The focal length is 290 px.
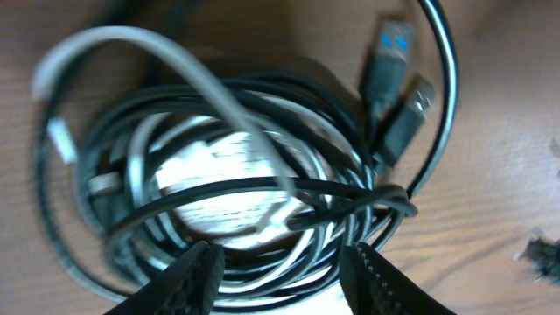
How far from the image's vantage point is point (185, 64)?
0.317 feet

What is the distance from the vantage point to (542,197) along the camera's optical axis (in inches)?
7.04

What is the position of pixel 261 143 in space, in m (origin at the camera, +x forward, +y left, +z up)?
(0.103, 0.008, 0.005)

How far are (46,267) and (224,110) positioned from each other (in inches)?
4.54

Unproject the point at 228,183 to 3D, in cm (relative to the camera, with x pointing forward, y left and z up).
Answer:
(10.8, 2.0, -1.0)

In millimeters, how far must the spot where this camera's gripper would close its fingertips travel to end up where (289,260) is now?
46

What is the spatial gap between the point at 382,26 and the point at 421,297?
0.10 metres

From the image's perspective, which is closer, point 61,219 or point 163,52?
point 163,52

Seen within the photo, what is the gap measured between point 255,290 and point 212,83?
103 millimetres

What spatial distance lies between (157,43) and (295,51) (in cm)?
5.0

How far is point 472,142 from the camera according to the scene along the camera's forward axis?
0.486 ft

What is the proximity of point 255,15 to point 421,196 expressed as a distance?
0.414ft

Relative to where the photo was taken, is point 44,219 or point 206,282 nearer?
point 206,282

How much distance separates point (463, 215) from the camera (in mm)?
171

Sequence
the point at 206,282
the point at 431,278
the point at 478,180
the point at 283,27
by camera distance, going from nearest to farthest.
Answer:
the point at 206,282 < the point at 283,27 < the point at 478,180 < the point at 431,278

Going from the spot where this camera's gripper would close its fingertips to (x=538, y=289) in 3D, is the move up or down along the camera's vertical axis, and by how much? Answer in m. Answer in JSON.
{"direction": "down", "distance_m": 0.072}

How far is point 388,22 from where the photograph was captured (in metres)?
0.11

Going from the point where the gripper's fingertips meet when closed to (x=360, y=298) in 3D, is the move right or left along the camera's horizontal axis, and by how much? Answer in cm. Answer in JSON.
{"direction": "right", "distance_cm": 2.4}

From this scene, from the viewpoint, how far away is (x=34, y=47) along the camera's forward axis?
0.09m

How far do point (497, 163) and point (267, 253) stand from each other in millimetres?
138

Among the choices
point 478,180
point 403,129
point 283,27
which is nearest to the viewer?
point 283,27

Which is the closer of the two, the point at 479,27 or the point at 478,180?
the point at 479,27

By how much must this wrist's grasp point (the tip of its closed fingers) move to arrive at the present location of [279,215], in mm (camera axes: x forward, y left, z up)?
(42, 0, 6)

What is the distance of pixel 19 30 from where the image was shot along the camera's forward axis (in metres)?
0.09

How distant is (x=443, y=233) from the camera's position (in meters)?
0.17

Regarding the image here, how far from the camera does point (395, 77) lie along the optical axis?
0.12m

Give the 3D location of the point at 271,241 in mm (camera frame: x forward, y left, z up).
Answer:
(147, 5, -43)
